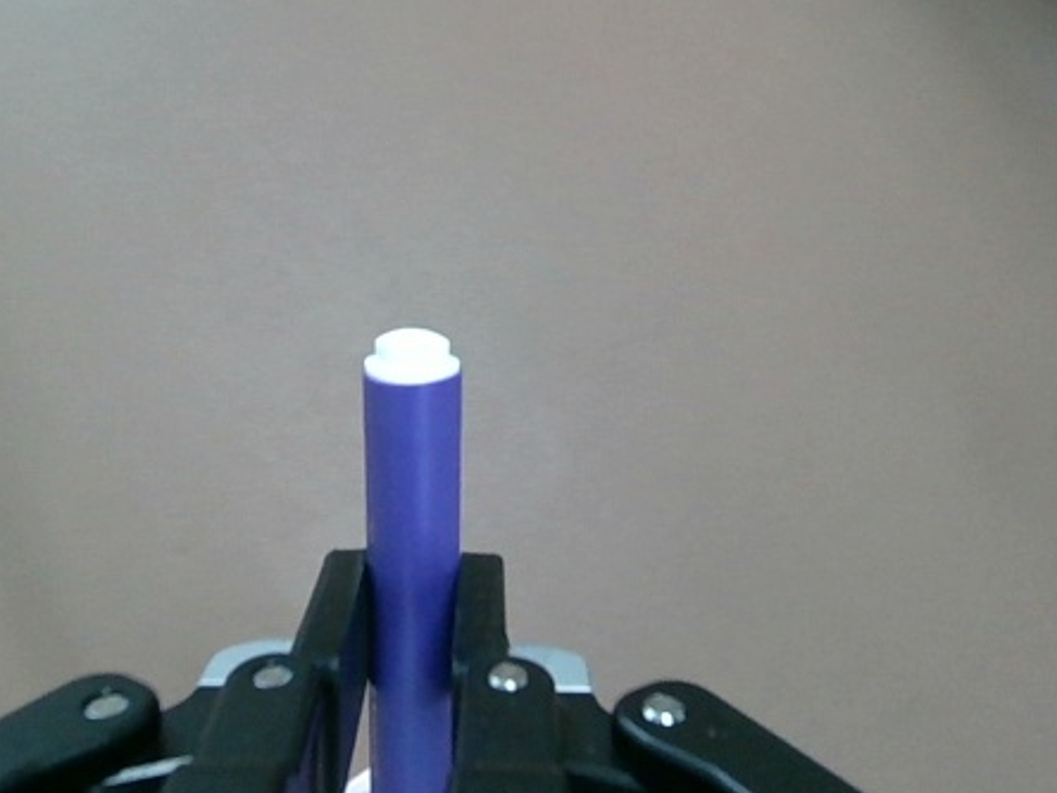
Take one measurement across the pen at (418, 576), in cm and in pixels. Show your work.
Real size ≈ 1.4 cm
Edges: (372, 576), (458, 576)
Apparent size = 458 - 372 = 86 px
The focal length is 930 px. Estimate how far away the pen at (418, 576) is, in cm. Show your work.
Depth = focal length × real size / apparent size = 930 × 1.4 / 86 = 15.1 cm
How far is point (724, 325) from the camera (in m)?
0.387
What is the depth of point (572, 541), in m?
0.336
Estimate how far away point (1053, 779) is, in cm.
32.4
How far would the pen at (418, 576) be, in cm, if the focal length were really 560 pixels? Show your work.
Depth = focal length × real size / apparent size = 560 × 1.4 / 86 = 9.1 cm
